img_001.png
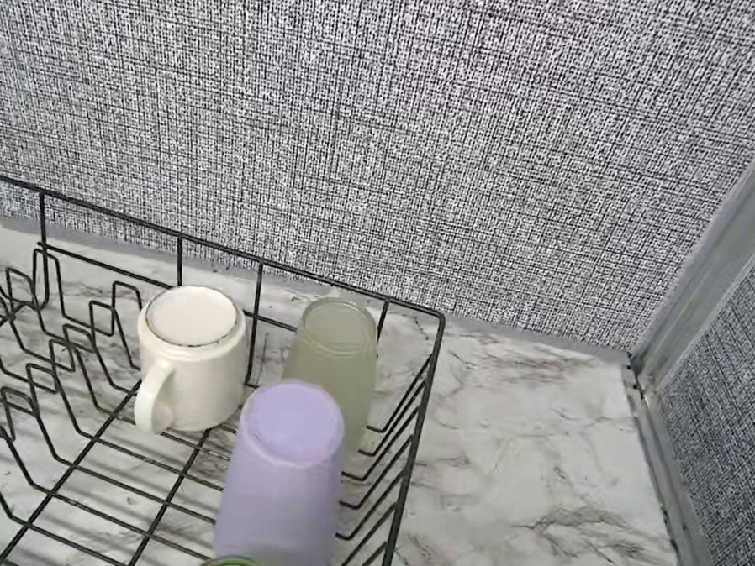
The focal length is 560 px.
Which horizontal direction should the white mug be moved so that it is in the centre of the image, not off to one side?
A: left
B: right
B: right

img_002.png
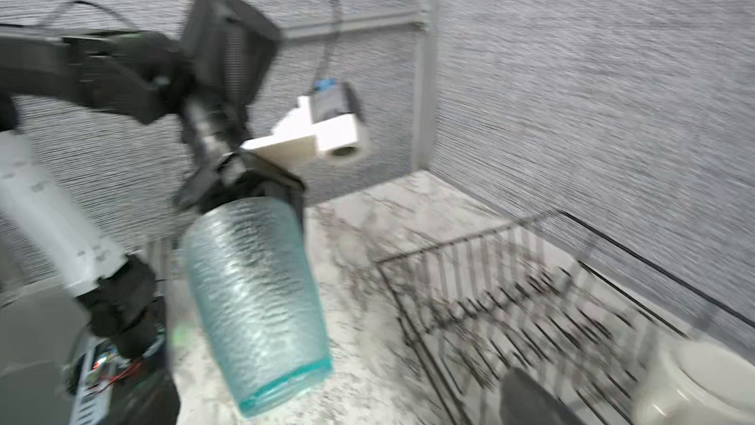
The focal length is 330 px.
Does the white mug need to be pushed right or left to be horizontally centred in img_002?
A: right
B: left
B: left

